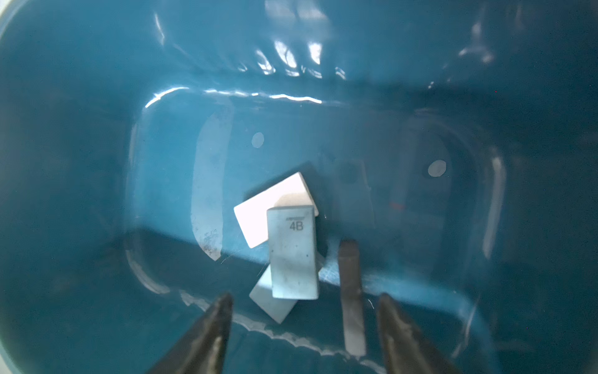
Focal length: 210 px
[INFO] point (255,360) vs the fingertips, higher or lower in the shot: lower
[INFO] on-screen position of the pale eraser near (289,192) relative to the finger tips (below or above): above
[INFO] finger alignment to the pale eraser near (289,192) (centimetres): left: 1 and up: 3
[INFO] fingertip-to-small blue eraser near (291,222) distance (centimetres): 4
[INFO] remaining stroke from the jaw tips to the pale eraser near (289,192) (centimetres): 4
